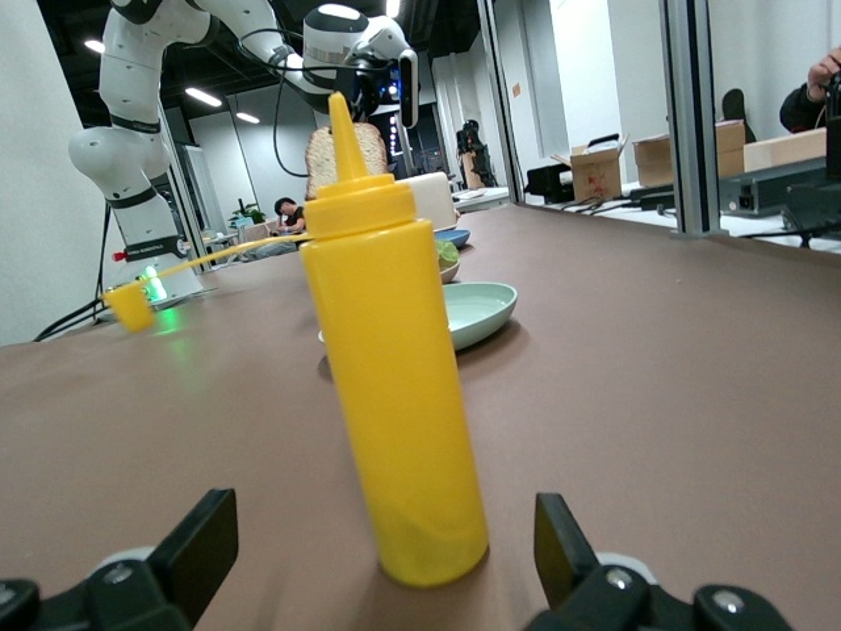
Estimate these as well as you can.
the yellow squeeze bottle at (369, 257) observed depth = 15.8 cm.
TCP correction for the yellow squeeze bottle = Left by 0.6 cm / up by 7.9 cm.
in-hand camera vertical offset from the tool axis to the mint-green plate at (468, 309) = Up by 2.3 cm.
